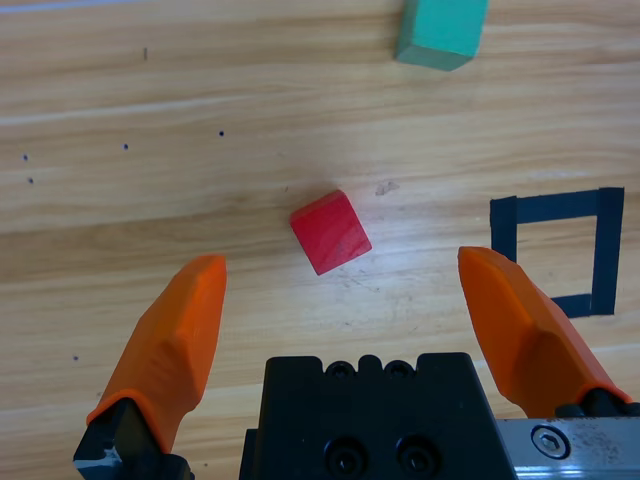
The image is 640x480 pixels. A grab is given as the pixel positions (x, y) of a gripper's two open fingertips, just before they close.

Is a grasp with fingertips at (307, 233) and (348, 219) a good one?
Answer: No

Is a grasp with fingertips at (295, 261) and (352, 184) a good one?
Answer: Yes

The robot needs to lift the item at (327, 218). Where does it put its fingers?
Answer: [[289, 247], [367, 207]]

